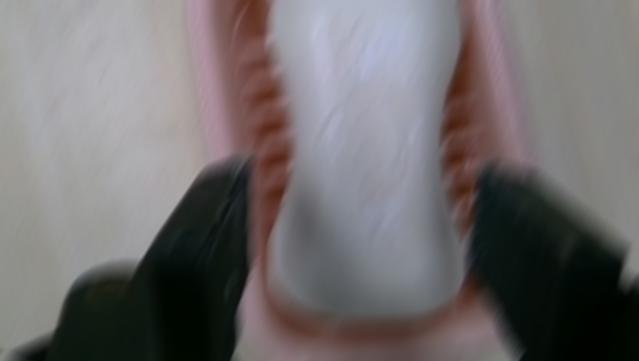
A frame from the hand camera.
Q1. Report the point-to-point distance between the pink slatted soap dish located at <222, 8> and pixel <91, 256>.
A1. about 3.7 inches

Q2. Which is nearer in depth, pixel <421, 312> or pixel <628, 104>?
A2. pixel <421, 312>

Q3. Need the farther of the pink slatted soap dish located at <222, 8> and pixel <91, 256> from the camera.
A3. pixel <91, 256>

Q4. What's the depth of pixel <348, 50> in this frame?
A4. about 4.5 inches

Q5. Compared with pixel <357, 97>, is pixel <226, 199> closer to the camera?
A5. yes

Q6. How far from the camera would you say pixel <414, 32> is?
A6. about 4.5 inches

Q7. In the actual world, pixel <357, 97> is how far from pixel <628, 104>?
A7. about 4.2 inches

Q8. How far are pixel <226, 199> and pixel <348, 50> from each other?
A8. about 2.0 inches

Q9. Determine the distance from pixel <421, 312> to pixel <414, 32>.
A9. about 2.6 inches

